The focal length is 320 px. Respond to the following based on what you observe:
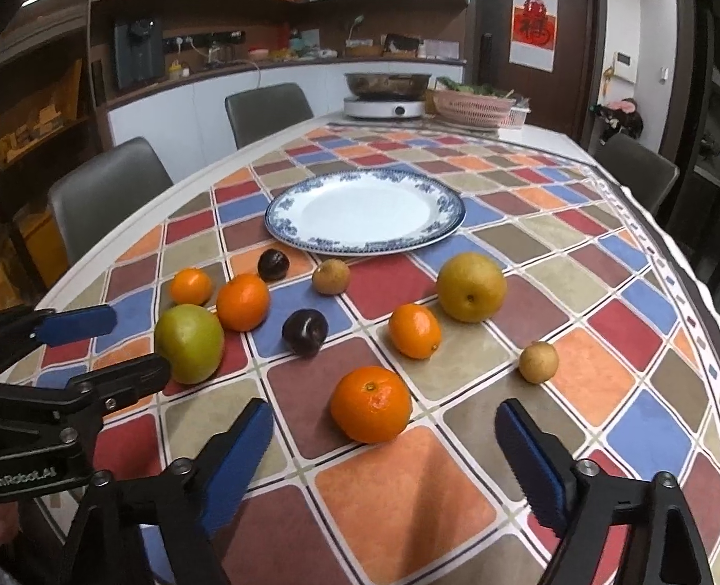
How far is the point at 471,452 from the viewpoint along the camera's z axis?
0.141 meters

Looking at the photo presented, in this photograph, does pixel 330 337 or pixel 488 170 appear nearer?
pixel 330 337

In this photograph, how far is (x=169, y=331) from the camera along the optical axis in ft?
0.522

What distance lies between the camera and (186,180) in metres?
0.507

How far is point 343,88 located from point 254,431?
2184 millimetres

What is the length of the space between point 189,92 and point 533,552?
4.565ft

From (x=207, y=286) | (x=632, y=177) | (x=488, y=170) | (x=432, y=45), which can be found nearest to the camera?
(x=207, y=286)

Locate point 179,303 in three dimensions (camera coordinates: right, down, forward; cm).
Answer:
(-14.5, 0.6, 22.5)

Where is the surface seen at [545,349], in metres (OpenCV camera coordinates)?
(0.108, 0.032, 0.161)

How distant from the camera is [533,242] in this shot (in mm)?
294

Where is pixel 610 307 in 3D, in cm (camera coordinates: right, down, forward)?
(22.1, 0.9, 21.7)

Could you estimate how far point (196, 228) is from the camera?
348mm

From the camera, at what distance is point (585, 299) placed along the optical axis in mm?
225

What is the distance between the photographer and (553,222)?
1.086 feet

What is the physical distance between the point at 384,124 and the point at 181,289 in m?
0.728

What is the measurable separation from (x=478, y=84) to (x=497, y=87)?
138 mm

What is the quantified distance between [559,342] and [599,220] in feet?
0.947

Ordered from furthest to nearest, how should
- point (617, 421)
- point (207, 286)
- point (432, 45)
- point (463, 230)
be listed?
point (432, 45) → point (463, 230) → point (207, 286) → point (617, 421)

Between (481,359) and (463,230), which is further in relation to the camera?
(463,230)

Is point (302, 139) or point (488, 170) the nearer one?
point (488, 170)

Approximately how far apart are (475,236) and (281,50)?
2254 millimetres

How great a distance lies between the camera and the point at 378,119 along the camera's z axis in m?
0.810

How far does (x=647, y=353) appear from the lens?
0.573 feet
